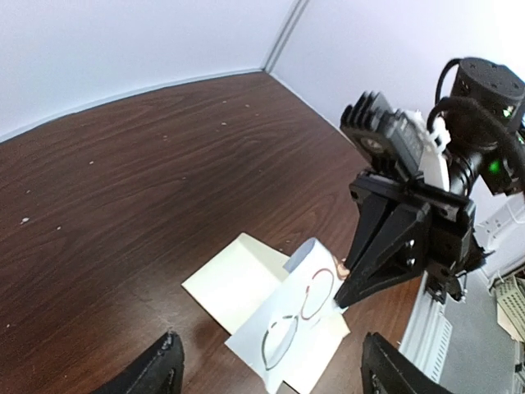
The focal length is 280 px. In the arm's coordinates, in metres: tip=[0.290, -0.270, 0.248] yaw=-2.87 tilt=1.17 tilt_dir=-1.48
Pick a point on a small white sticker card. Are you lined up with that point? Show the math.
Small white sticker card: at (271, 342)
Spot straight below the gripper: (246, 359)
Gap right in the image ≈ 0.013 m
Gap up in the image ≈ 0.010 m
Image right, in the arm's axes = (cos(yaw), sin(yaw)) = (cos(-2.87), sin(-2.87)) = (-0.963, -0.268)
Image up, in the arm's axes = (-sin(yaw), cos(yaw)) = (0.268, -0.963)
Move = gap right * image right + gap up * image up = 0.013 * (-0.963, -0.268) + 0.010 * (0.268, -0.963) = (-0.010, -0.013) m
New position = tip + move = (0.290, -0.270) + (-0.010, -0.013) = (0.280, -0.283) m
Distance to move = sqrt((-0.010)^2 + (-0.013)^2) = 0.016 m
Lined up (within 0.02 m)? 0.016 < 0.02, so yes
